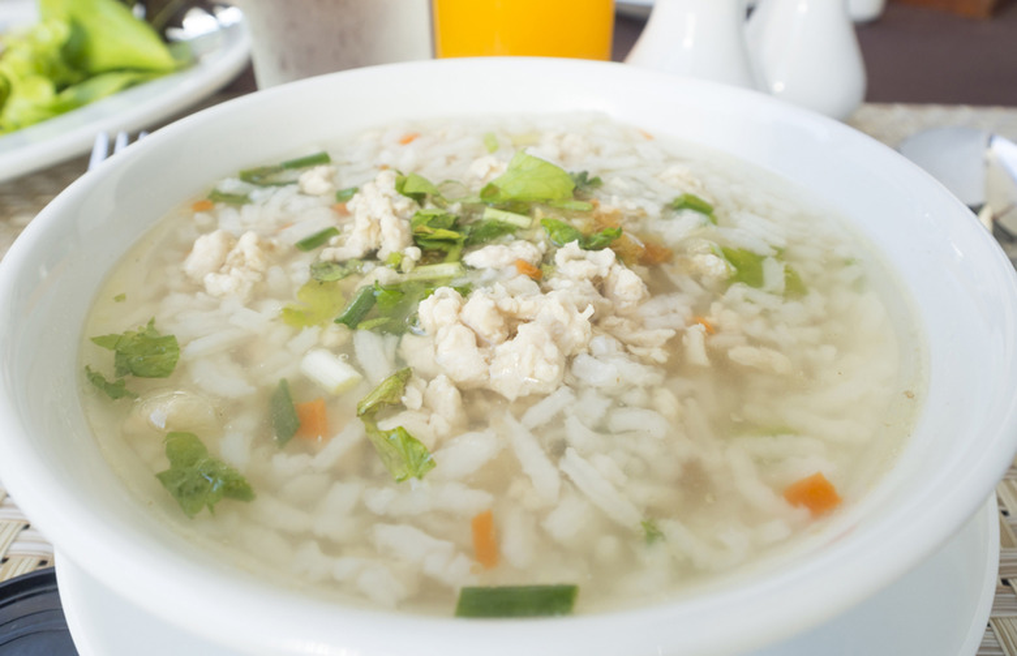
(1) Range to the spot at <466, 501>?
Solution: Approximately 6.4 in.
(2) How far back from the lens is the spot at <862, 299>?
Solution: Estimated at 8.2 in.
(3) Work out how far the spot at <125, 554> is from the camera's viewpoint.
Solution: Somewhere near 5.1 in.
